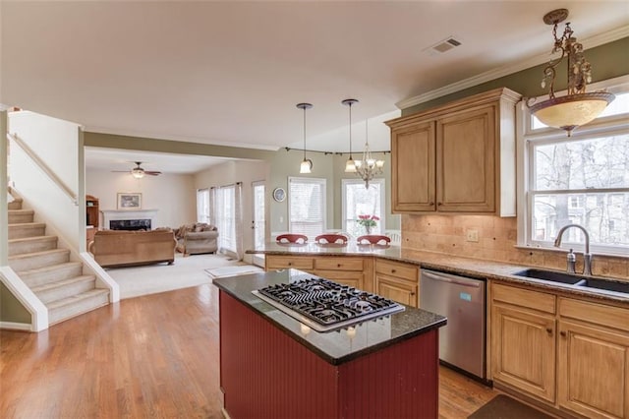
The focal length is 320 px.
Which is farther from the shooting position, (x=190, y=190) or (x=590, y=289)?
(x=190, y=190)

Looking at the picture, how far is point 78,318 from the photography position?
4.16 metres

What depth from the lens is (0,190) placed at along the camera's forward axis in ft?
12.4

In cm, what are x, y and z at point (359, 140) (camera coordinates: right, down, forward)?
(93, -144, 666)

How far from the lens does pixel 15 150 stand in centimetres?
546

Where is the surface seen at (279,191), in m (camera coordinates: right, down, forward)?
(-0.72, -0.37, 6.62)

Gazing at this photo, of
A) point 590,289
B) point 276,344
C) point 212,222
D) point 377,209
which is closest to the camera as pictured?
point 276,344

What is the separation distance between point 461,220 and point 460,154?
701 millimetres

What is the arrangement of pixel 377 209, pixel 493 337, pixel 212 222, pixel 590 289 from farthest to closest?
pixel 212 222 > pixel 377 209 > pixel 493 337 > pixel 590 289

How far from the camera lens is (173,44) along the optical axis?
232cm

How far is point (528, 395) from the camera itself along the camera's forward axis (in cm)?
225

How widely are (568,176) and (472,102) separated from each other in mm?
960

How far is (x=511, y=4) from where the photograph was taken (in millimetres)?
1886

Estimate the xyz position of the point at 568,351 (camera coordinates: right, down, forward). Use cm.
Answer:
(160, 90, 203)

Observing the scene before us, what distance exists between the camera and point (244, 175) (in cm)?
823

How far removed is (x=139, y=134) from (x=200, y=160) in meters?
3.91

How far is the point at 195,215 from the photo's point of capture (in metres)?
12.2

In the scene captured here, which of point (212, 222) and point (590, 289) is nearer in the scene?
point (590, 289)

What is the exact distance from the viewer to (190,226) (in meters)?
9.94

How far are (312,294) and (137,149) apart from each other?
174 inches

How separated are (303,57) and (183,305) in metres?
3.81

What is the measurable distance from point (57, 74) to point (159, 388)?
2.81m

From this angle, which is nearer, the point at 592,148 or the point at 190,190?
the point at 592,148
